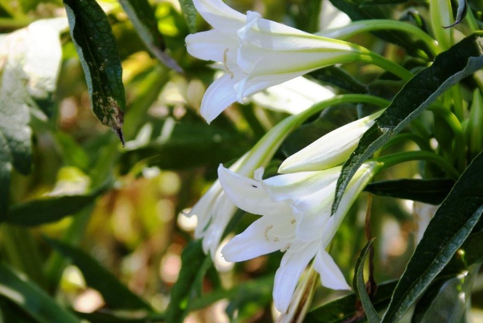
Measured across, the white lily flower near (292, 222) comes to 0.095 m.
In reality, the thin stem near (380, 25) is 0.006 m wide.
